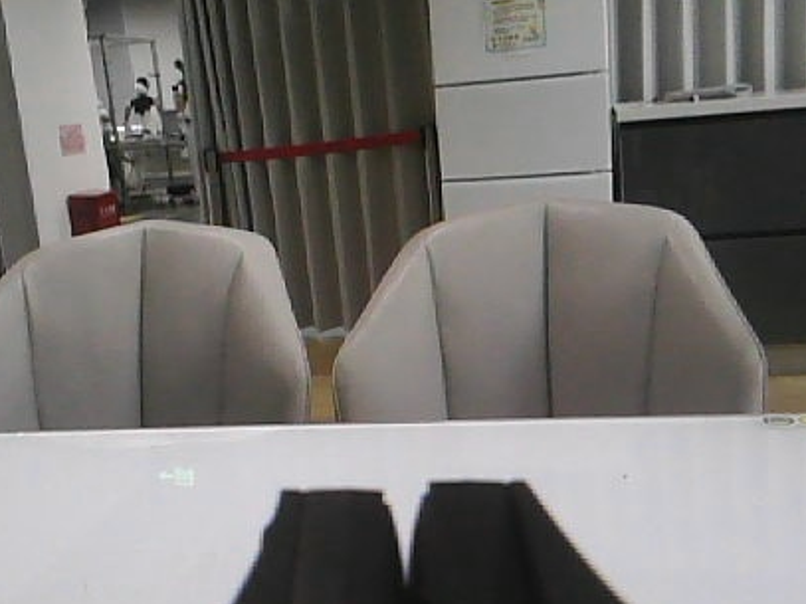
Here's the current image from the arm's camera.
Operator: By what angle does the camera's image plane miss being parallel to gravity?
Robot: About 12°
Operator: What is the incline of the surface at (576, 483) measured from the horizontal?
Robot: About 0°
